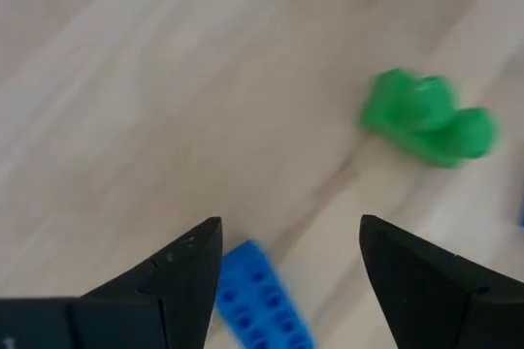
Should a gripper that must stay clear of the blue block at x=253, y=301 avoid moving right from the small green studded plastic brick at x=445, y=134, as seen by the camera?

No

Answer true or false: in the wrist camera view, the gripper is to the left of the small green studded plastic brick at x=445, y=134.

True

